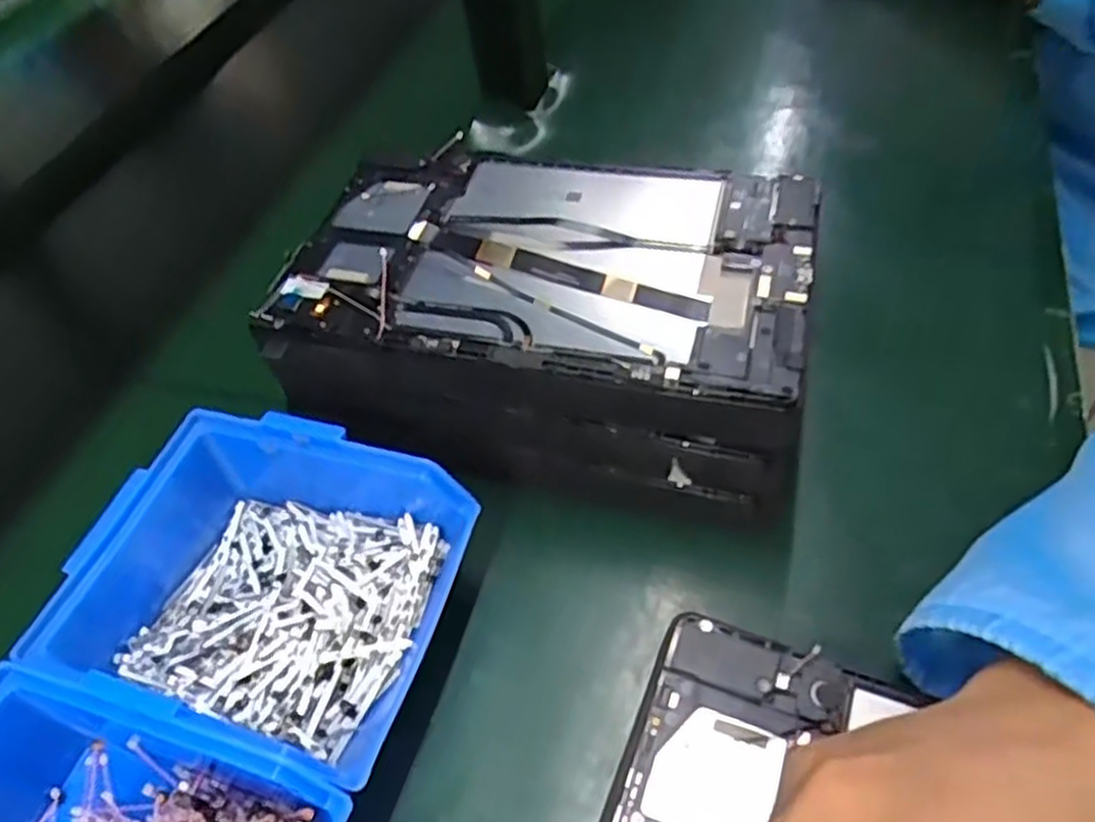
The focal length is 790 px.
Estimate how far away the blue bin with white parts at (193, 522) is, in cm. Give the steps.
Opposite edges: (94, 524), (425, 653)
True size ≈ 14.9 cm
Apparent size = √((425 − 94)² + (653 − 524)²) = 355 px
Depth = focal length × true size / apparent size = 790 × 14.9 / 355 = 33.2 cm
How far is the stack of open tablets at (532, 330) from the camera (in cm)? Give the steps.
Opposite edges: (249, 312), (805, 370)
True size ≈ 28.3 cm
Apparent size = √((805 − 249)² + (370 − 312)²) = 559 px
Depth = focal length × true size / apparent size = 790 × 28.3 / 559 = 40.0 cm
